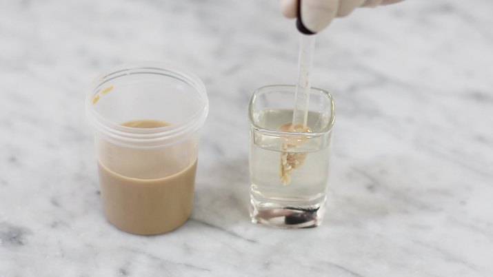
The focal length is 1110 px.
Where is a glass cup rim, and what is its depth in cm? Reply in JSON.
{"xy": [289, 133], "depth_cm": 63.7}
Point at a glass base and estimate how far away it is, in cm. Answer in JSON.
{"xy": [287, 213], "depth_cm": 66.9}
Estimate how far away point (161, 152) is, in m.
0.647
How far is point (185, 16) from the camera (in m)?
0.852
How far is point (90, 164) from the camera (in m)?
0.710
